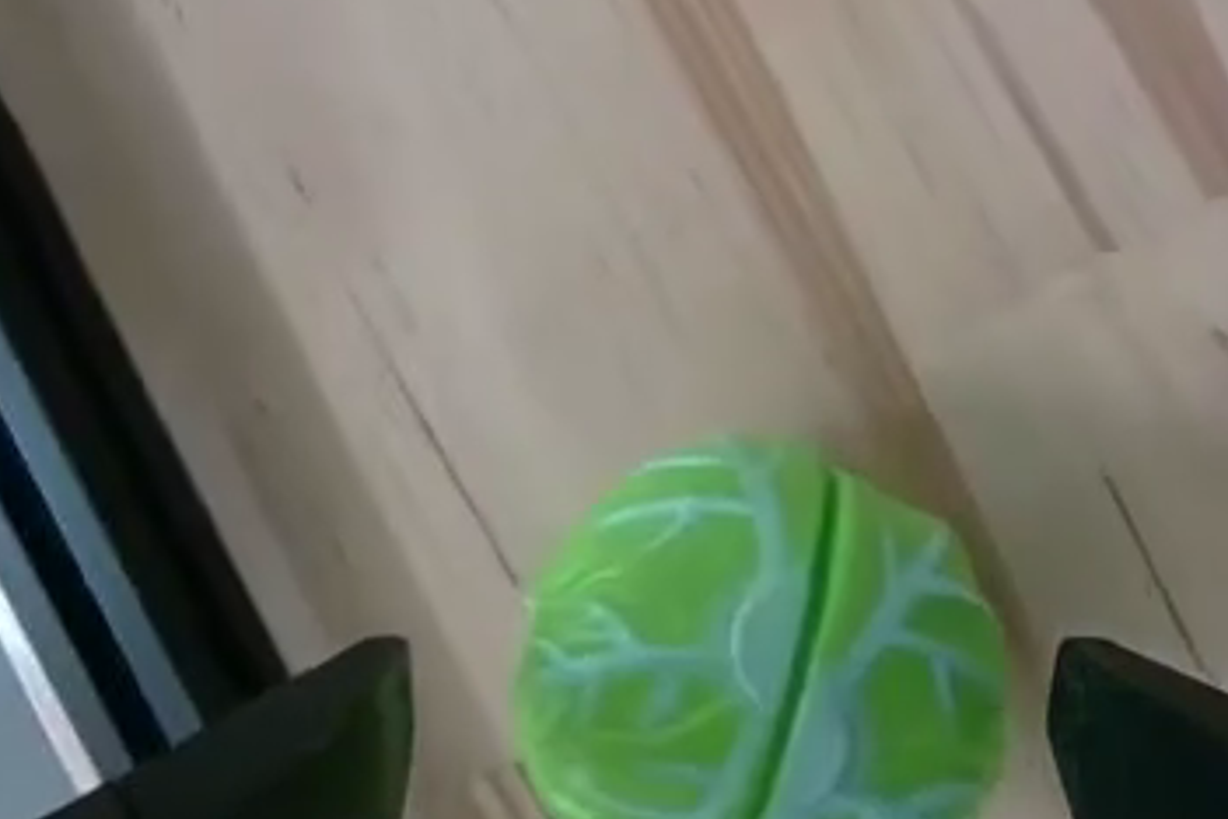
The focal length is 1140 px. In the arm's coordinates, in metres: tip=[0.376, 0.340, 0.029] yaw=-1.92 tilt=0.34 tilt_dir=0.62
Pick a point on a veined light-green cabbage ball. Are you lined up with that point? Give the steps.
Veined light-green cabbage ball: pixel (760, 680)
Spot straight below the gripper: (760, 699)
Offset right in the picture: about 0.001 m
Offset up in the picture: about 0.004 m
Picture right, in the arm's axes = (cos(yaw), sin(yaw)) = (cos(-1.92), sin(-1.92)) = (-0.342, -0.940)
Picture up, in the arm's axes = (-sin(yaw), cos(yaw)) = (0.940, -0.342)
Move = offset right * picture right + offset up * picture up = 0.001 * (-0.342, -0.940) + 0.004 * (0.940, -0.342) = (0.003, -0.002) m
Target = tip + move = (0.376, 0.340) + (0.003, -0.002) = (0.379, 0.338) m
Distance to move = sqrt(0.003^2 + (-0.002)^2) = 0.004 m
Lined up (within 0.02 m)? 0.004 < 0.02, so yes
